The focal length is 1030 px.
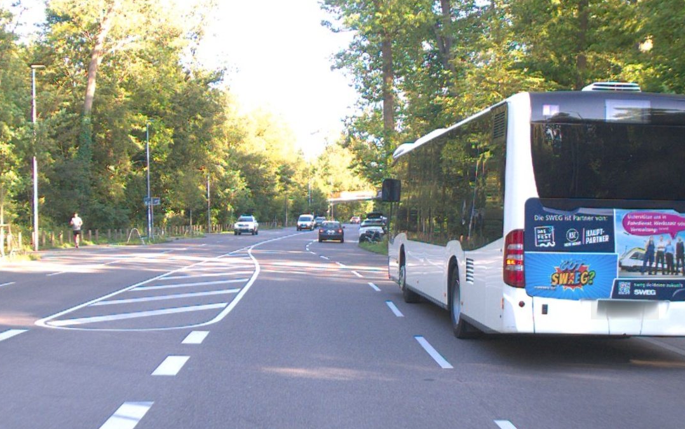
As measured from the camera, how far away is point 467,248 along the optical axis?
13365 mm

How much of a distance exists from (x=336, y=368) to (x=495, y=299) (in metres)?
1.97

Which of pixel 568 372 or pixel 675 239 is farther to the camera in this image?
pixel 568 372

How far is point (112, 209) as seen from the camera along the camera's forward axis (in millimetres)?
79161

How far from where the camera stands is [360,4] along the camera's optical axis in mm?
50442

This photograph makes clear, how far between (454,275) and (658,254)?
4497 millimetres

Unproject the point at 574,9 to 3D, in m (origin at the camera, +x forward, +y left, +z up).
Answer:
(48.02, -10.78, 9.04)

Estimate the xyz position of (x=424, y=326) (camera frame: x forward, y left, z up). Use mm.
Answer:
(16106, -1280, -1679)

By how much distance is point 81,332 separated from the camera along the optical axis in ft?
48.1

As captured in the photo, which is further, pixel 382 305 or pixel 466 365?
pixel 382 305

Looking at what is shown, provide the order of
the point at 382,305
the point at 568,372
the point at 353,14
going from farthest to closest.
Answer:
the point at 353,14 → the point at 382,305 → the point at 568,372

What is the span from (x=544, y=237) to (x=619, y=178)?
954mm

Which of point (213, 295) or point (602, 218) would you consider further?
point (213, 295)

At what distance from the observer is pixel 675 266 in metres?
10.2

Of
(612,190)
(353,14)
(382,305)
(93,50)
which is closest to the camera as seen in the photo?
(612,190)

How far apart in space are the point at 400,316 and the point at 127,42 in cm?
6557

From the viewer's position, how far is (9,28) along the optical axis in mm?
72673

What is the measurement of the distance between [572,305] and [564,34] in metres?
38.6

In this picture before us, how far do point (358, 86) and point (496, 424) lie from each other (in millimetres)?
45763

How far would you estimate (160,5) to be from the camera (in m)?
78.1

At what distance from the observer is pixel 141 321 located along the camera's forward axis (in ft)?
54.1

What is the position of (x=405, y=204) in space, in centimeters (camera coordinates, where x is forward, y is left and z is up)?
(2022, -123, 18)

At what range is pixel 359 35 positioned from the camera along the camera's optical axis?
52.1 m
